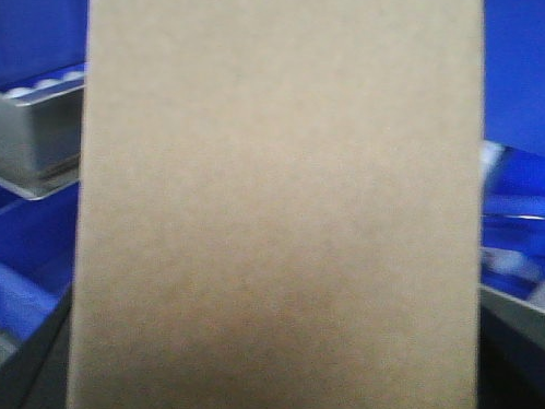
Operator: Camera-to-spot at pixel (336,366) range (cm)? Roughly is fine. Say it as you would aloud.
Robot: Eight centimetres
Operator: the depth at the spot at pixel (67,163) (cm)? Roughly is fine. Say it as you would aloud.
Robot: Fifty-nine centimetres
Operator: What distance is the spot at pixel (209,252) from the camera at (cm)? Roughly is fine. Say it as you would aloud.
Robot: Eight centimetres
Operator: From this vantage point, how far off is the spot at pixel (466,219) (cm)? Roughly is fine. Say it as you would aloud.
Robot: Eight centimetres
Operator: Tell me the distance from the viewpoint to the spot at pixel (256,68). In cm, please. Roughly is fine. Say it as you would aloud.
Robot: Eight centimetres
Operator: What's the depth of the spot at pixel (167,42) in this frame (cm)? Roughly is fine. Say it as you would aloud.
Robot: Eight centimetres
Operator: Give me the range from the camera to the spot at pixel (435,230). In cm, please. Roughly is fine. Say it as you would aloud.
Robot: Eight centimetres
